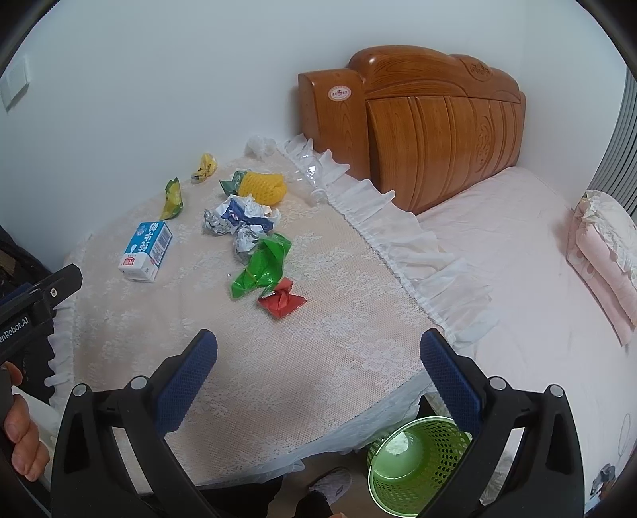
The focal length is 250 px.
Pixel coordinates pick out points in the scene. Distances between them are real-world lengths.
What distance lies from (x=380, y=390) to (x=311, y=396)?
0.246 feet

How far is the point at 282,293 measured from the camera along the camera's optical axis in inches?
11.57

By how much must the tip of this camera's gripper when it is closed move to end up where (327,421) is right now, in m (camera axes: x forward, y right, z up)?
(0.089, 0.009, -0.131)

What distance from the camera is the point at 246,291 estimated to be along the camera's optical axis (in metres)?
0.301

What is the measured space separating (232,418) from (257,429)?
3.2 centimetres

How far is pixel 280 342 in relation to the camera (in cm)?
27.8

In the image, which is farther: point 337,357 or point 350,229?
point 350,229

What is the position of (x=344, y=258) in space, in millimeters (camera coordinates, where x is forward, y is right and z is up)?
(349, 39, 6)

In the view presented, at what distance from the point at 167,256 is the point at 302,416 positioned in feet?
1.114

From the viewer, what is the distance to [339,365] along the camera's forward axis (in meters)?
0.256

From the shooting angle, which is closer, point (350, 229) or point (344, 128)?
point (350, 229)

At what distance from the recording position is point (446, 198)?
2.884ft

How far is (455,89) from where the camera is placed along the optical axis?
0.578 meters

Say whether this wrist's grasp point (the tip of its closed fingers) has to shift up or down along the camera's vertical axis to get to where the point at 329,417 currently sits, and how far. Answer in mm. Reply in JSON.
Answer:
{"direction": "down", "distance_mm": 126}

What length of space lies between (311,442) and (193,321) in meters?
0.216

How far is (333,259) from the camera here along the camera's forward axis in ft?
1.141

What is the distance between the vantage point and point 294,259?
353 mm

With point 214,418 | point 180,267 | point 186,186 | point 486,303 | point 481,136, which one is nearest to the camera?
point 214,418

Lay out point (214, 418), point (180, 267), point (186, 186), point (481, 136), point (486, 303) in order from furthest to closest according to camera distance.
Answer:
1. point (481, 136)
2. point (186, 186)
3. point (180, 267)
4. point (486, 303)
5. point (214, 418)

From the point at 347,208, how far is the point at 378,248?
3.88 inches

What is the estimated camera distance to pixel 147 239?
13.54 inches

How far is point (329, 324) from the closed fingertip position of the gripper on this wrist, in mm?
164

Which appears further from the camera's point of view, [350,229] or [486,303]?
[350,229]

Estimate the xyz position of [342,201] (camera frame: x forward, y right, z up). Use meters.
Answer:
(0.423, 0.043, 0.108)

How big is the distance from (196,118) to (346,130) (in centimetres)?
34.7

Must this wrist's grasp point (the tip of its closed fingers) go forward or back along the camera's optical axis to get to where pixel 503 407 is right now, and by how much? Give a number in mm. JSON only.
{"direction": "back", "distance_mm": 80}

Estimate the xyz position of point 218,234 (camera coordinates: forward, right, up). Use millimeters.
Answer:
(397, -171, 48)
